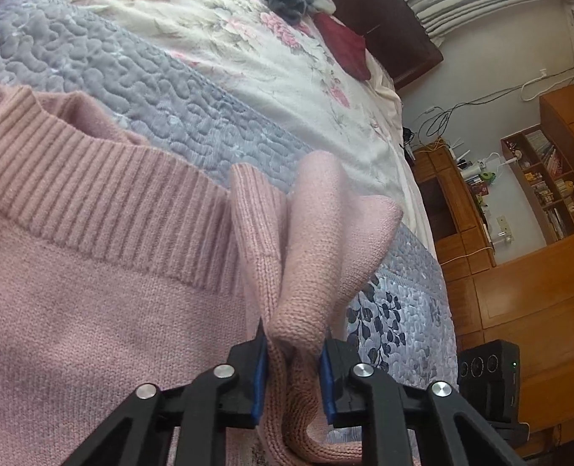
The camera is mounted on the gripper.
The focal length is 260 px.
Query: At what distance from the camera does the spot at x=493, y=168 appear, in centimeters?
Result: ~181.3 cm.
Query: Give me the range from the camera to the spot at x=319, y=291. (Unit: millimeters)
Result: ~109 mm.
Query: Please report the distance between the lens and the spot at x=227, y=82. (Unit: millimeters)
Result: ~295 mm.
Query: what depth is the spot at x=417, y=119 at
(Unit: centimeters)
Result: ~174.5 cm.
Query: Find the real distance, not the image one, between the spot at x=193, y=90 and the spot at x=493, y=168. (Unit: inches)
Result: ~102.7 in.
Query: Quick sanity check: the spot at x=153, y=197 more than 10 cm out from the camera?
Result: Yep.
